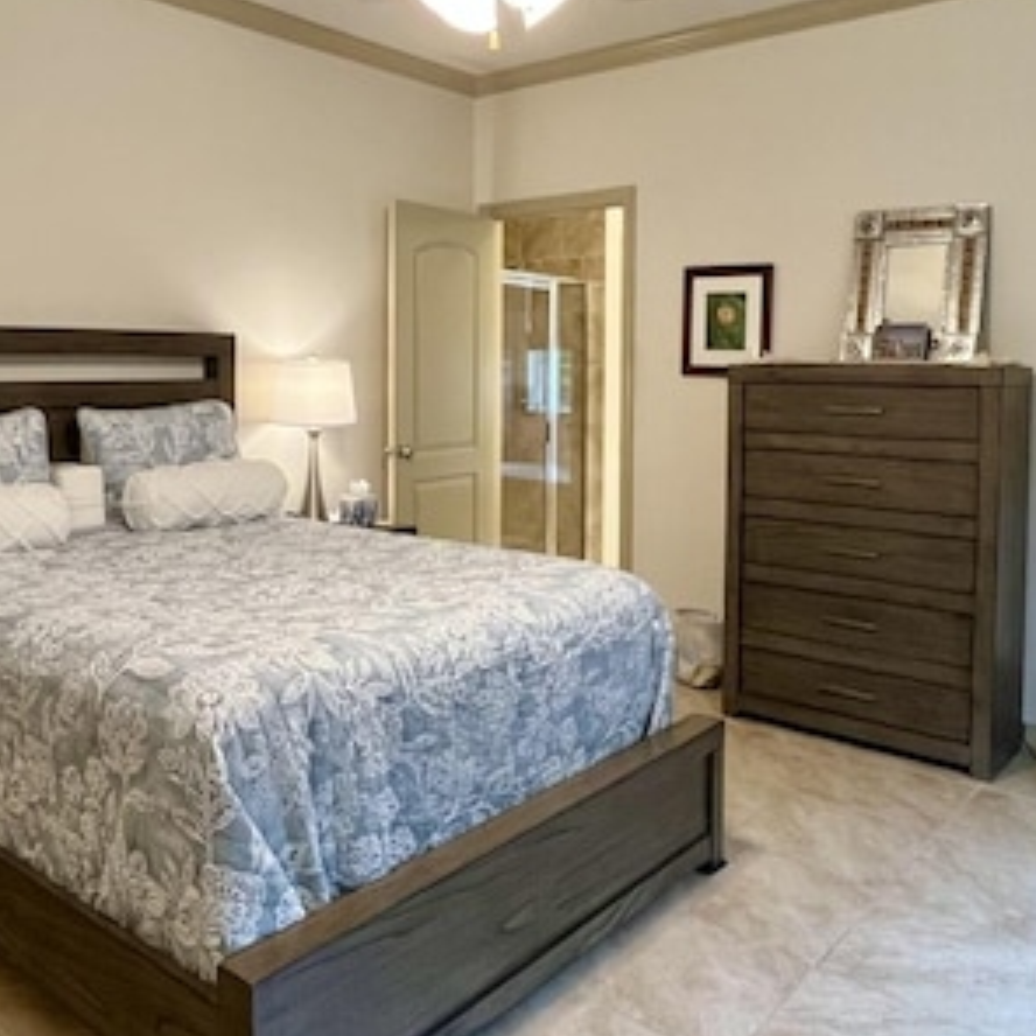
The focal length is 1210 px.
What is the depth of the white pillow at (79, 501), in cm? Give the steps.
Endpoints: (78, 462), (78, 531)
Actual span ≈ 22.4 cm
Apparent span = 531 − 462 = 69 px
Depth = focal length × actual span / apparent span = 1210 × 22.4 / 69 = 392.8 cm
